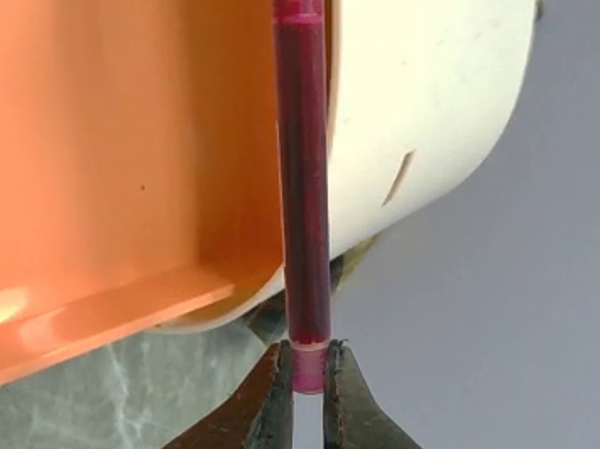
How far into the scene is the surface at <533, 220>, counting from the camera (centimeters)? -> 55.7 cm
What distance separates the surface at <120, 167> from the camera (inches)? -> 8.8 in
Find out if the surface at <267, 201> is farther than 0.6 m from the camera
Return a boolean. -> False
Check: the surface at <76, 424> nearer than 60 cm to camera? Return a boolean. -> True
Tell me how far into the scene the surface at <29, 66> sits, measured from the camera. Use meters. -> 0.198 m
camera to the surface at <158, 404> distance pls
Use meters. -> 0.499 m
